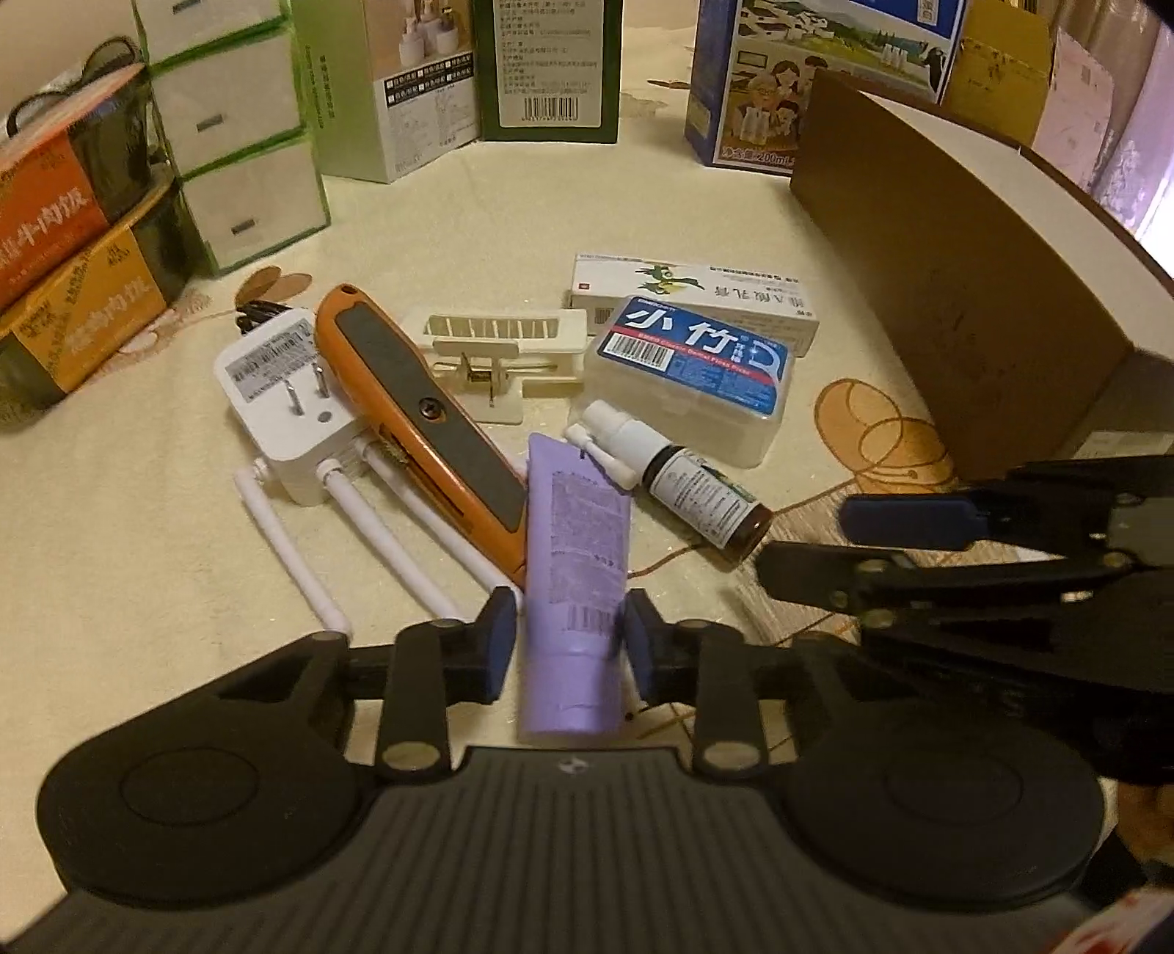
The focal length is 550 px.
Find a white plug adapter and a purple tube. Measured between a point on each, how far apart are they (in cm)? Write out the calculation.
White plug adapter: pixel (287, 398), depth ≈ 20.2 cm
Purple tube: pixel (577, 531), depth ≈ 17.9 cm
Difference across the image ≈ 12.8 cm
Depth difference = 20.2 - 17.9 = 2.3 cm
Distance = √(difference across the image² + depth difference²) = √(12.8² + 2.3²) = 13.0 cm
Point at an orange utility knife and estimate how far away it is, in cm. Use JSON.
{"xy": [376, 362], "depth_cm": 19.0}
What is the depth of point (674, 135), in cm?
46.8
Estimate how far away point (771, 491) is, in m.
0.217
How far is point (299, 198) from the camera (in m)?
0.320
